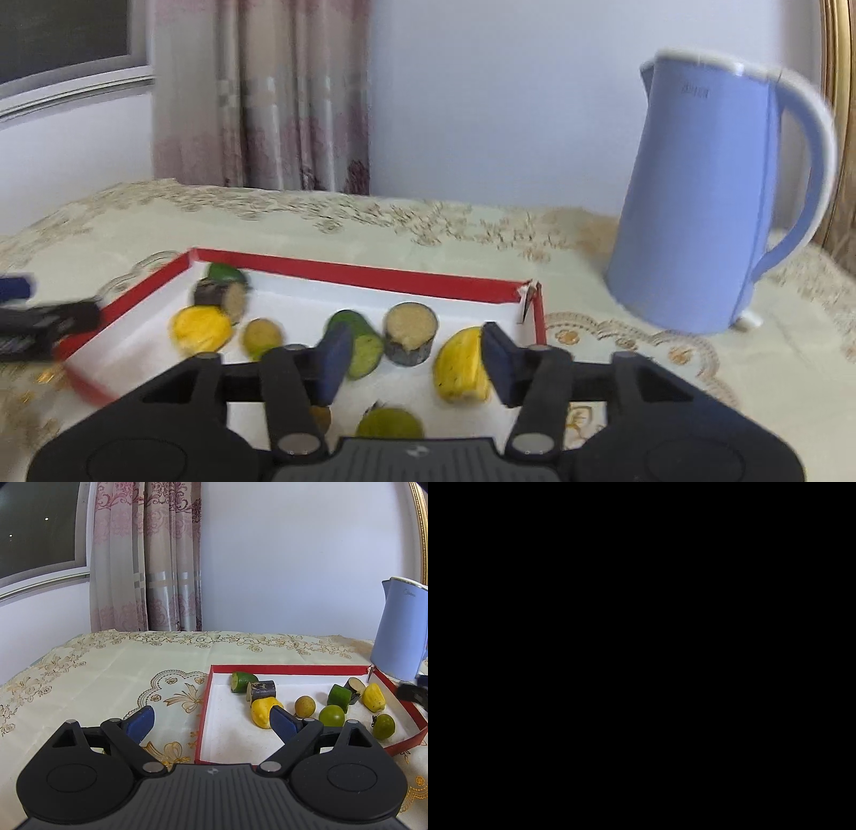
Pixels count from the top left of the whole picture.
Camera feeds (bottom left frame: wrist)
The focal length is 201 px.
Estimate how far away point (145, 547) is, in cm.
72.7
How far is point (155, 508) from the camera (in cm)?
64.6
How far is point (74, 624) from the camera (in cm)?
73.9
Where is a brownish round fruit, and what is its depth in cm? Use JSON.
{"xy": [305, 706], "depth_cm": 23.0}
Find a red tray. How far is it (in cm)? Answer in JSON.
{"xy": [289, 669], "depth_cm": 31.2}
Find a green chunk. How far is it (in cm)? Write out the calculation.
Pixel: (242, 681)
Edge pixels: (244, 672), (244, 693)
Size in pixels = 693 - 672 = 21 px
Actual size ~ 3.1 cm
Depth = focal length * actual size / size in pixels = 201 * 3.1 / 21 = 29.7 cm
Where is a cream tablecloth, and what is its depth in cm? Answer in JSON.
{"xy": [107, 669], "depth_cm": 36.8}
